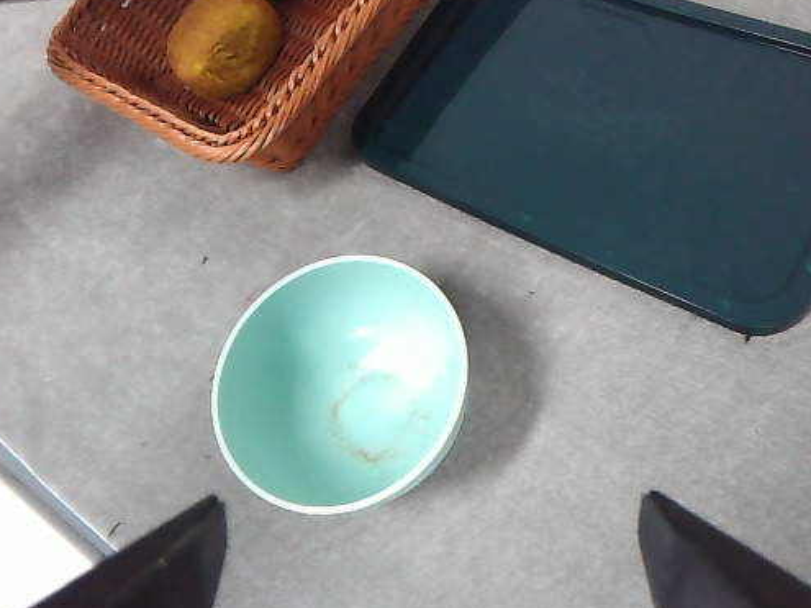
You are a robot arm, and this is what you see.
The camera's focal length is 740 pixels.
<question>Give me the fingertip distance to the flat dark tray seen at (641,136). Use millimeters. No need to be exact. Tell me briefly.</question>
<answer>The distance separating the flat dark tray seen at (641,136) from the fingertips is 320 millimetres.</answer>
